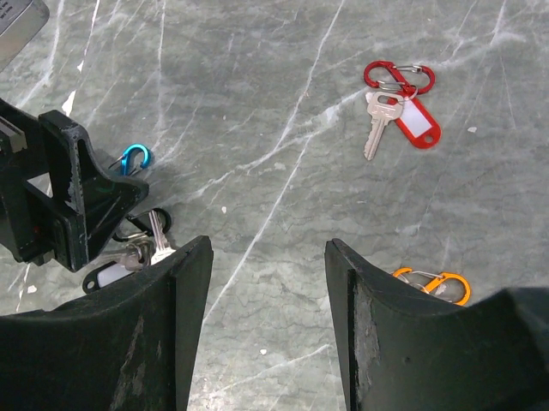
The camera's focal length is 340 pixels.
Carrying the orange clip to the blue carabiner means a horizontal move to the left in the frame.
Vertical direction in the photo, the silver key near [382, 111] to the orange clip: down.
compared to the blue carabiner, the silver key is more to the right in this shot.
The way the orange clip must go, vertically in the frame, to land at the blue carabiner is up.
